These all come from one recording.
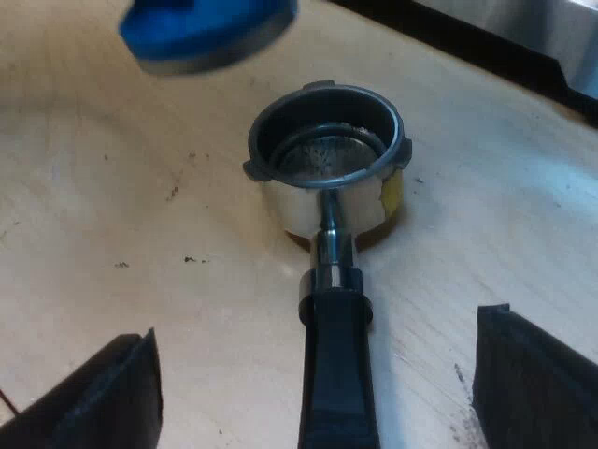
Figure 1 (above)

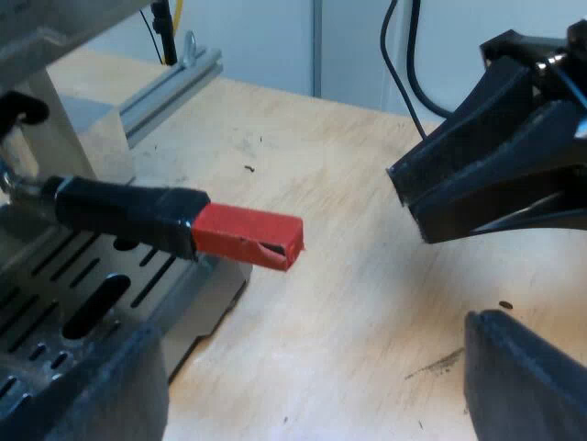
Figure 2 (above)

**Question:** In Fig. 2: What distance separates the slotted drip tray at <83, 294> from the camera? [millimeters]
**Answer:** Seen from the camera, the slotted drip tray at <83, 294> lies at a depth of 358 mm.

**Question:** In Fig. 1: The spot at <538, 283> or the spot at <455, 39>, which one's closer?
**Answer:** In the depth comparison of the spot at <455, 39> and the spot at <538, 283>, the closer one is the spot at <538, 283>.

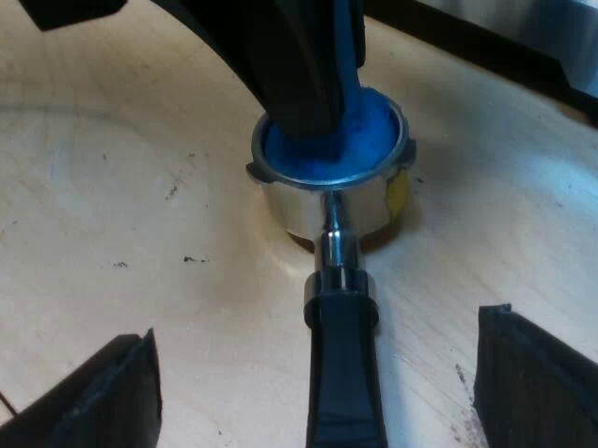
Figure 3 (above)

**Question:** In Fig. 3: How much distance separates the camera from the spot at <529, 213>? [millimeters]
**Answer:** The distance from the camera to the spot at <529, 213> comes out to 236 mm.

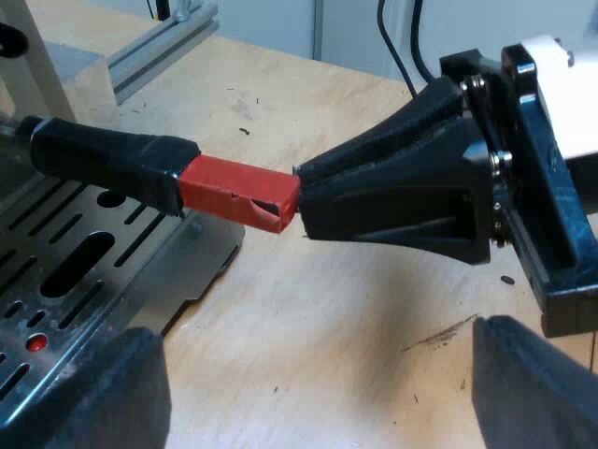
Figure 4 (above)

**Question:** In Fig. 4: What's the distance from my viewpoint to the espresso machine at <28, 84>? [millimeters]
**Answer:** The espresso machine at <28, 84> is at a depth of 362 mm.

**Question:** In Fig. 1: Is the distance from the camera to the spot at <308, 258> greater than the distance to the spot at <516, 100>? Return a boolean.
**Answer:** False

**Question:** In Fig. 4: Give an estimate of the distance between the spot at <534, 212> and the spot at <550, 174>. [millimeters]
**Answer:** The segment joining the spot at <534, 212> and the spot at <550, 174> has a length of 15 mm.

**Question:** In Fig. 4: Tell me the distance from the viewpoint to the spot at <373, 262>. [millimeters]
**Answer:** Looking through the camera, the spot at <373, 262> is about 423 mm away.

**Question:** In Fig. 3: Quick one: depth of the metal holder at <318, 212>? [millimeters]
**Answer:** Measured from the camera, the metal holder at <318, 212> is 204 mm away.

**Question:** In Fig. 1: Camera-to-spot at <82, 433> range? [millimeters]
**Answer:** The depth at the spot at <82, 433> is 76 mm.

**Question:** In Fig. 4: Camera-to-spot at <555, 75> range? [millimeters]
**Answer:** The spot at <555, 75> lies at roughly 189 mm from the camera.

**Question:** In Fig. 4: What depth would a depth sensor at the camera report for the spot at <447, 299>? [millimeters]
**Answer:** The spot at <447, 299> is at a depth of 400 mm.

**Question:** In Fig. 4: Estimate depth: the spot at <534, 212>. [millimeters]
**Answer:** The distance from the camera to the spot at <534, 212> comes out to 187 mm.

